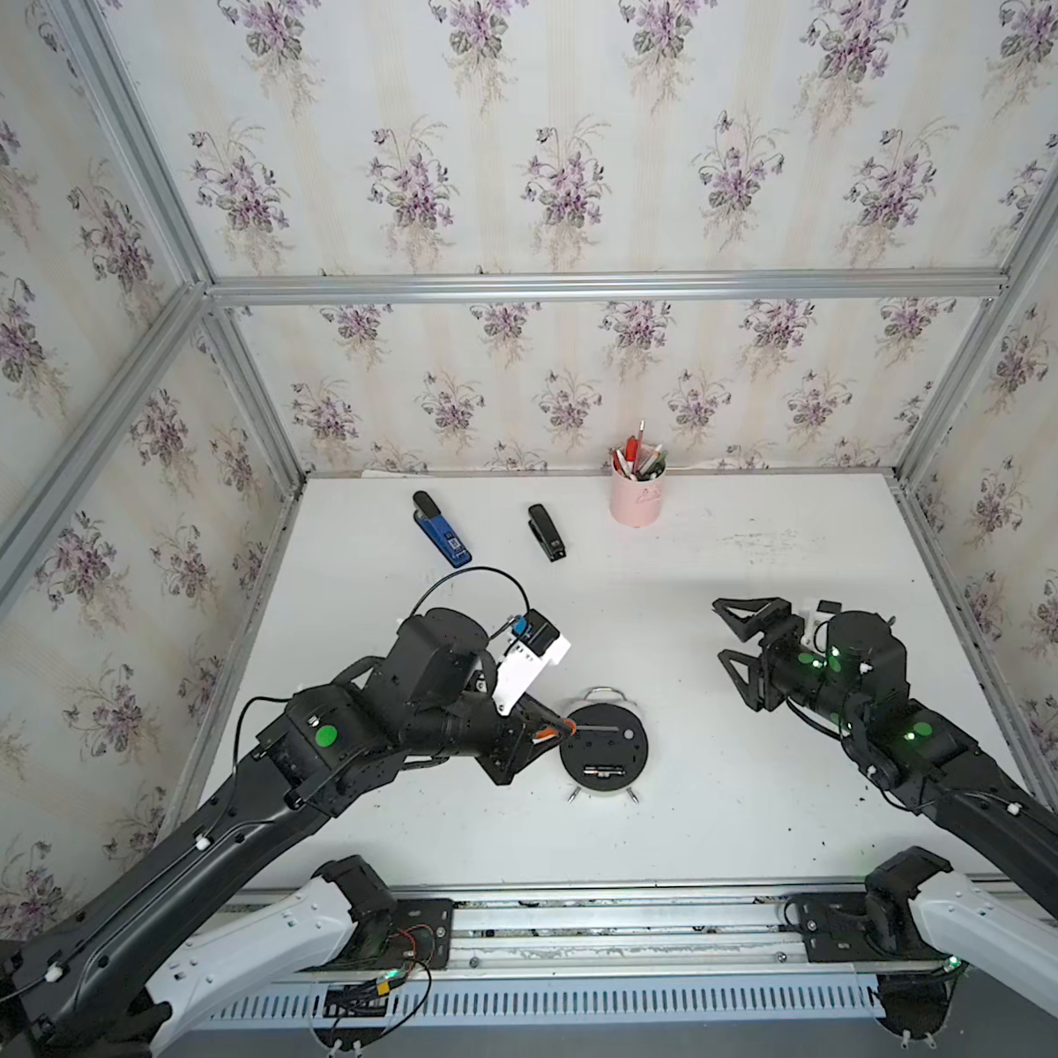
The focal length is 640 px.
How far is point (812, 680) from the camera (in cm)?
66.6
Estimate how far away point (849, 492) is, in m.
1.222
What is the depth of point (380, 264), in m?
0.958
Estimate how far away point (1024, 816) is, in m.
0.502
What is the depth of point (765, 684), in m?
0.708
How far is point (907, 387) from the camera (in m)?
1.137
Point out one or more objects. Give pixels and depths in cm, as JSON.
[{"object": "blue black stapler", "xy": [447, 540], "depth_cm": 108.2}, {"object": "red pen in cup", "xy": [632, 443], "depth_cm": 109.1}, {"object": "pink pen cup", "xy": [637, 490], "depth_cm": 108.5}]
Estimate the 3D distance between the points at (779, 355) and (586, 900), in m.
0.879
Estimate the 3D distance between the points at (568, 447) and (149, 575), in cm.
70.0
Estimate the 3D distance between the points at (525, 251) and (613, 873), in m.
0.864
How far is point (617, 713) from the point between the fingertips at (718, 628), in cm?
20.2
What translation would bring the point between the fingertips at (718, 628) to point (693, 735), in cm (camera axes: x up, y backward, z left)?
-17.0, -12.2, 0.9
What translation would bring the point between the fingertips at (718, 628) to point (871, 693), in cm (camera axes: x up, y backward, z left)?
-3.2, 19.5, -10.0
